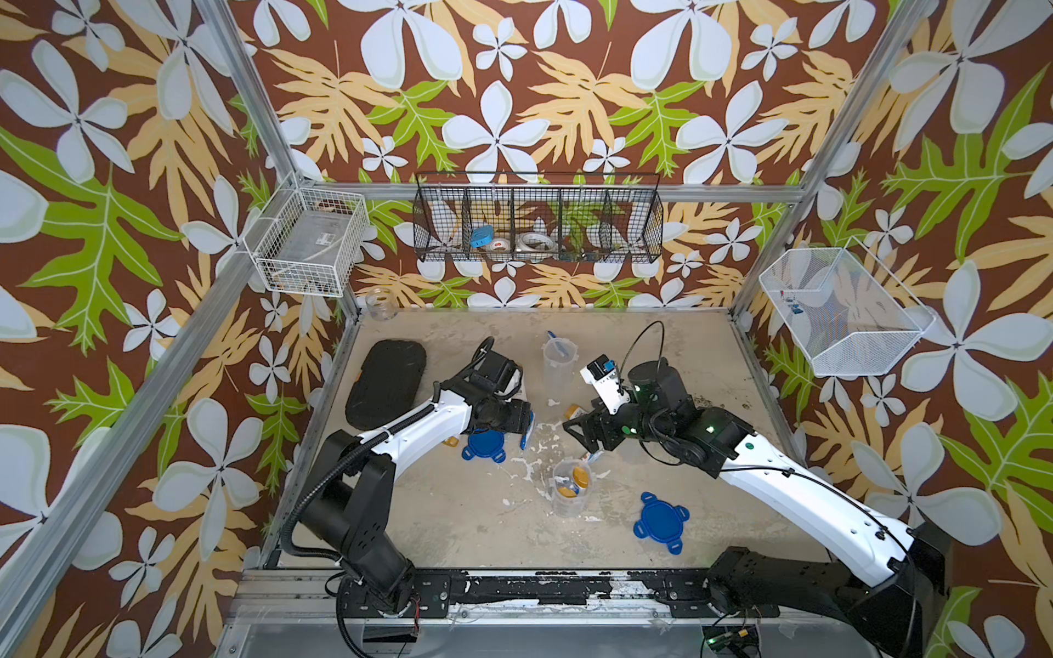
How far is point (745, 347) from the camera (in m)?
1.20
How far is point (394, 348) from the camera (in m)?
1.06
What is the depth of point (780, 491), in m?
0.47
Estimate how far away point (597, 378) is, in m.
0.66
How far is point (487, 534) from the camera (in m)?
0.83
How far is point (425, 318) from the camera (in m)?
1.23
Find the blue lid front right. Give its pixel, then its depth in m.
(662, 521), 0.840 m
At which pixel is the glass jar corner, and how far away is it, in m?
(383, 303), 1.247 m
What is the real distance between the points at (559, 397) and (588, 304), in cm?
36.5
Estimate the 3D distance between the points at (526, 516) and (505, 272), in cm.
66.0
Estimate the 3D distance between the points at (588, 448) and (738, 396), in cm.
58.9
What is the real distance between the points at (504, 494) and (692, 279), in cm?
81.2
